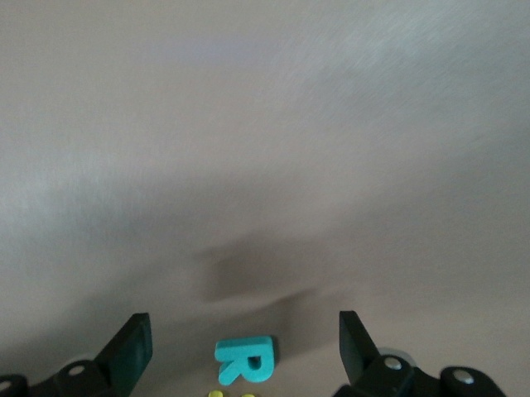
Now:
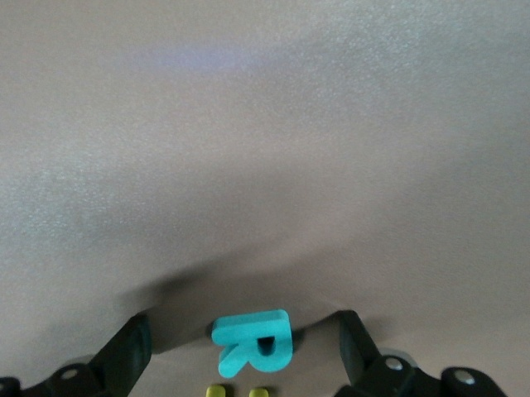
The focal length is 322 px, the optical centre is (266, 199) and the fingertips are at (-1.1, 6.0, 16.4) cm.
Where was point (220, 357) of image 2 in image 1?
[220, 370]
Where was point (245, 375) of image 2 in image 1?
[238, 383]
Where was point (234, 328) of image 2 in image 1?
[230, 349]
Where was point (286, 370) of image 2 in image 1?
[269, 380]
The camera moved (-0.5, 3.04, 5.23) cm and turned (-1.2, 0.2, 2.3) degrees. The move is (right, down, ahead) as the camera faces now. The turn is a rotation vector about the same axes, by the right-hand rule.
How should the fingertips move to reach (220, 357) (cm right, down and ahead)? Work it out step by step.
In image 1: (220, 370)
Lens distortion: small
Without the rotation = (220, 370) rotated by (1.2, -0.2, -2.3) degrees = (226, 363)
Parallax in x = 226 − 220 = 6 px, too small to triangulate
Estimated depth ≈ 14.5 cm
Right of the camera = (x − centre x) × depth ÷ focal length = (220 − 266) × 14.5 ÷ 322 = -2.1 cm
Down from the camera = (y − centre y) × depth ÷ focal length = (357 − 199) × 14.5 ÷ 322 = 7.1 cm
Offset = (right, down, depth) − fingertips = (-2.1, 7.1, 14.5) − (-1.1, 6.0, 16.4) = (-1.0, 1.1, -1.9) cm
Between the fingers? yes
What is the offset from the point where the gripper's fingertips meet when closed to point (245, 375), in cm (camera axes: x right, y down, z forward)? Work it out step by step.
In image 1: (238, 383)
Lens distortion: small
Without the rotation = (238, 383) rotated by (1.2, -0.2, -2.3) degrees = (244, 375)
Parallax in x = 244 − 245 = -1 px, too small to triangulate
Estimated depth ≈ 14.9 cm
Right of the camera = (x − centre x) × depth ÷ focal length = (245 − 266) × 14.9 ÷ 322 = -1.0 cm
Down from the camera = (y − centre y) × depth ÷ focal length = (375 − 199) × 14.9 ÷ 322 = 8.1 cm
Offset = (right, down, depth) − fingertips = (-1.0, 8.1, 14.9) − (-1.1, 6.0, 16.4) = (0.1, 2.1, -1.5) cm
Between the fingers? no
